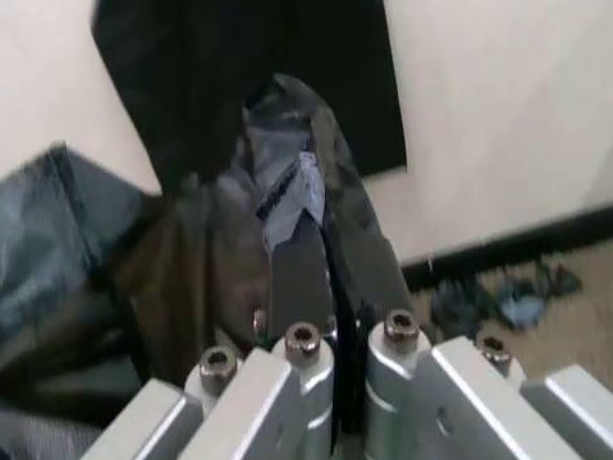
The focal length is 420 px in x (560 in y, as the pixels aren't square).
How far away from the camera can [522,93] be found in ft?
1.737

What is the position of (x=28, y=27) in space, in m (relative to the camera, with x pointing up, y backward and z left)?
(0.179, -0.458, 0.326)

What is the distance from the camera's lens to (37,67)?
48.1 cm

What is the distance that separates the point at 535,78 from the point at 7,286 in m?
0.558

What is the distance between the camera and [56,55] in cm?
47.5

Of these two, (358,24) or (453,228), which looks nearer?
(358,24)

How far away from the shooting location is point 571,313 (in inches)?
25.10

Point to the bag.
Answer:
(294, 159)

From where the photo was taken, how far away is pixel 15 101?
0.503 m

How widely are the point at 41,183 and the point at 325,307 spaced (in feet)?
0.552

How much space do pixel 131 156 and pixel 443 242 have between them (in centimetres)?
48.0

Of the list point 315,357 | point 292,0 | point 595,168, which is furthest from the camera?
point 595,168

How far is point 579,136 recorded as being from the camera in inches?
22.16

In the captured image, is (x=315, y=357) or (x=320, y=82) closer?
(x=315, y=357)

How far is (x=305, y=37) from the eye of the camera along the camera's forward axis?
0.459 m

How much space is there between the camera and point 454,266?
703 mm

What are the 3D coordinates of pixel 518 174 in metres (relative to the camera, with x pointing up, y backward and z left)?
(0.058, -0.596, -0.294)

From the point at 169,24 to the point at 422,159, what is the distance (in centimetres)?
35.4
